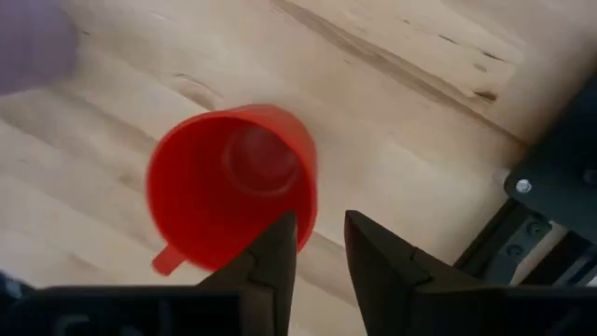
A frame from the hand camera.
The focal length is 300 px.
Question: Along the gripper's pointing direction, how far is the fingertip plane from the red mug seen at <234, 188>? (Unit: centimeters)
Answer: The forward distance from the fingertips along the gripper's pointing direction to the red mug seen at <234, 188> is 12.0 cm.

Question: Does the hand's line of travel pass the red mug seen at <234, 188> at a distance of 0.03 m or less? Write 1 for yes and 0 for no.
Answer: 0

